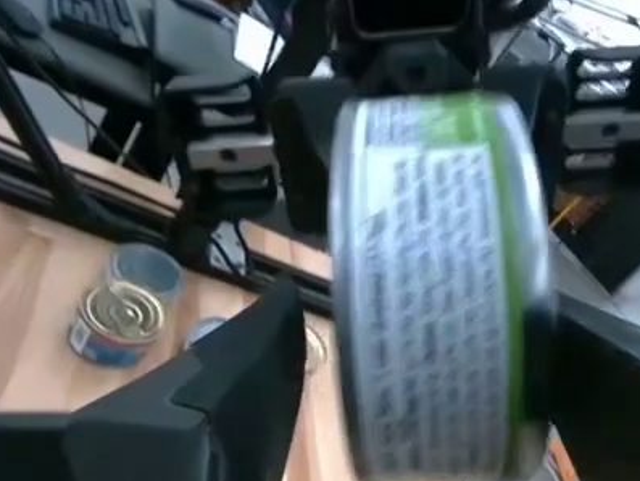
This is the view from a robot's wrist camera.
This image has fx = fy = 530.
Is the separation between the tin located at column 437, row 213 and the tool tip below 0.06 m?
yes
